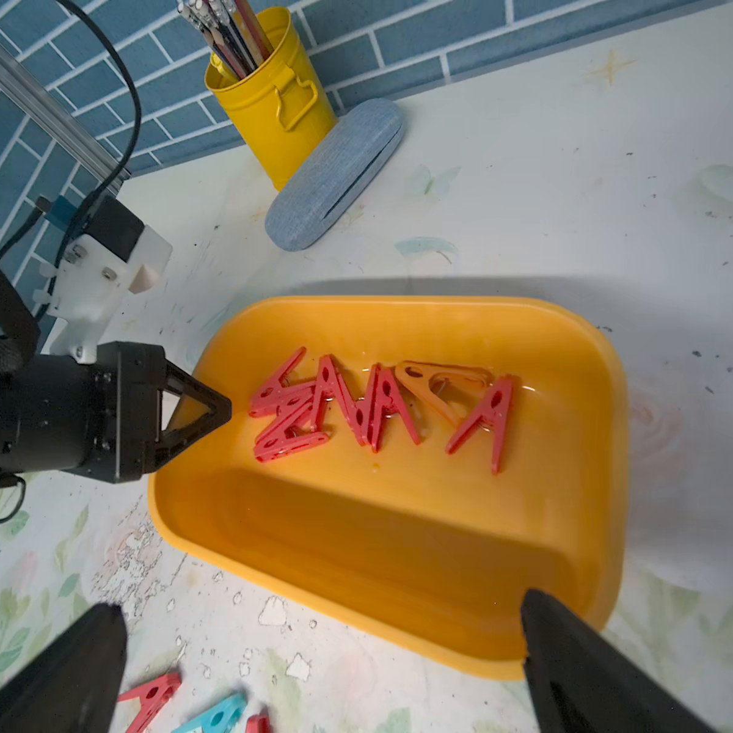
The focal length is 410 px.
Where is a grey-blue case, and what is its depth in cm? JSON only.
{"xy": [348, 159], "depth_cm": 37.3}
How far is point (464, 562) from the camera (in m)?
0.238
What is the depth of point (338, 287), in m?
0.371
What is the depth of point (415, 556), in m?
0.252
